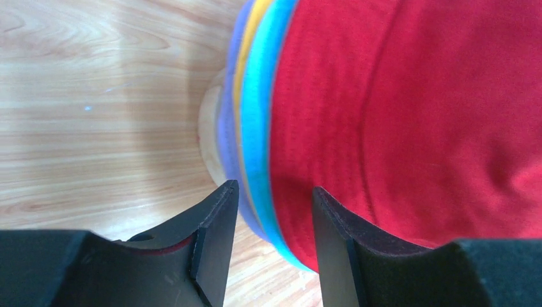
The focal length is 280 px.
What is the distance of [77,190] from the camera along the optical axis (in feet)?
0.568

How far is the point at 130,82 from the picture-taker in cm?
19.9

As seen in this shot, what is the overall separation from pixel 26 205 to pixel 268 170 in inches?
5.47

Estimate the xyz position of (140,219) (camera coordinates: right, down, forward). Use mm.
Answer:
(-100, 46, 202)

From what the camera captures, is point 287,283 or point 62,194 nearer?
point 62,194

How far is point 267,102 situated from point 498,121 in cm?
10.6

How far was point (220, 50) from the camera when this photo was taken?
263 mm

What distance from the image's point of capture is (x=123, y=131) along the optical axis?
0.195 metres

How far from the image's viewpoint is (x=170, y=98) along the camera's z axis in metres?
0.223

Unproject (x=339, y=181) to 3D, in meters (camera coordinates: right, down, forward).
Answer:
(0.034, 0.014, 0.149)

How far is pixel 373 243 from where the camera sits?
2.89 inches

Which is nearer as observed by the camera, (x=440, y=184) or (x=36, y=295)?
(x=36, y=295)

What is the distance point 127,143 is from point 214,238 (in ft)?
0.457

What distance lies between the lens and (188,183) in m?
0.233

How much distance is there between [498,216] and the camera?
0.400 ft

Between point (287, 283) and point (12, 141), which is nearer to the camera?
point (12, 141)

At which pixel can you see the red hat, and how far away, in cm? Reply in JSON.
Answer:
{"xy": [415, 115], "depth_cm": 13.1}

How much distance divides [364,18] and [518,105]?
0.076 m
